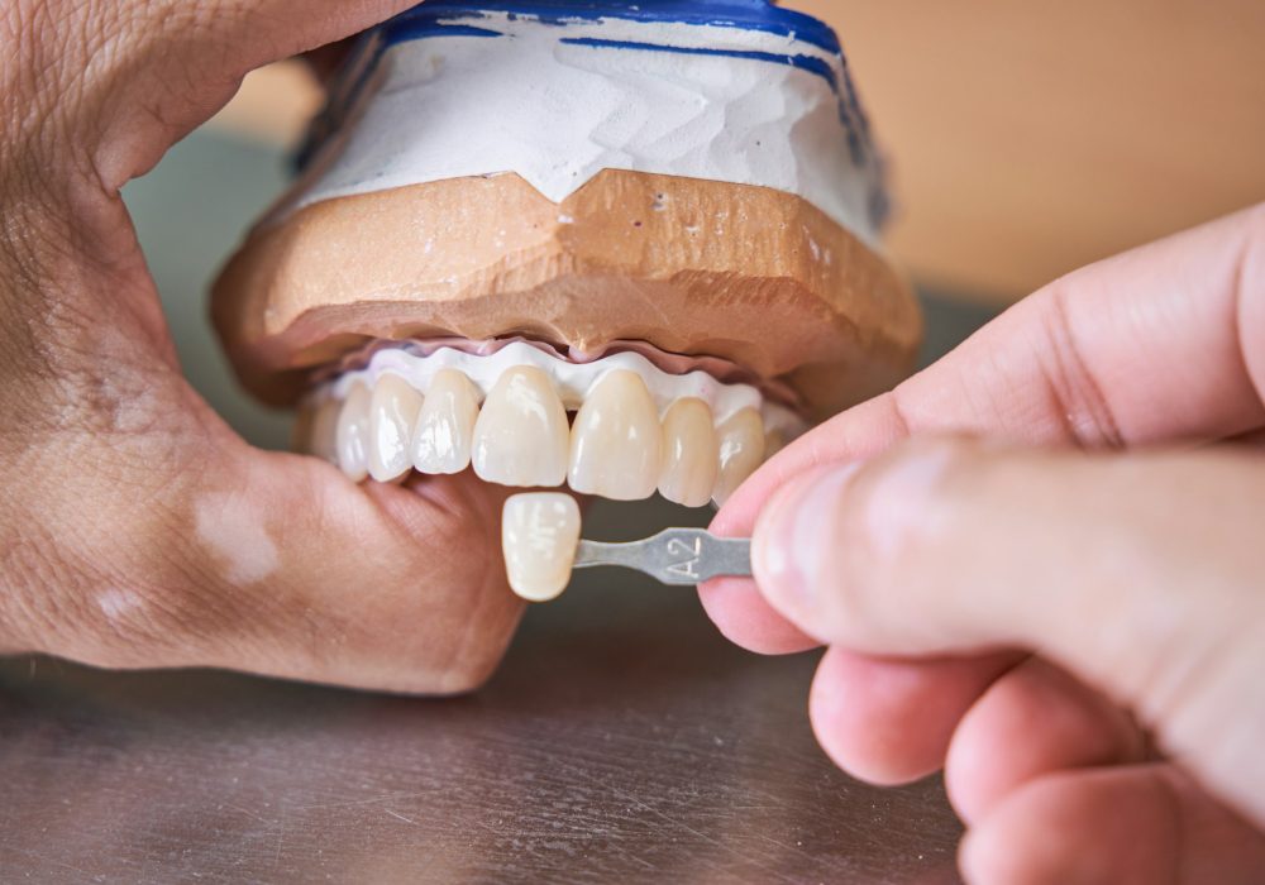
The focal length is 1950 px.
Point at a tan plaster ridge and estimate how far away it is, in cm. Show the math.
Location: (572, 281)
Endpoints: (228, 271), (911, 296)
Size in the image = √((911 − 228)² + (296 − 271)²) = 683 px
Actual size ≈ 6.4 cm
Distance = focal length × actual size ÷ size in the image = 1950 × 6.4 ÷ 683 = 18.3 cm
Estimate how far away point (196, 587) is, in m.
0.190
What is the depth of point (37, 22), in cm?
17.5
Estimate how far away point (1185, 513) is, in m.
0.134
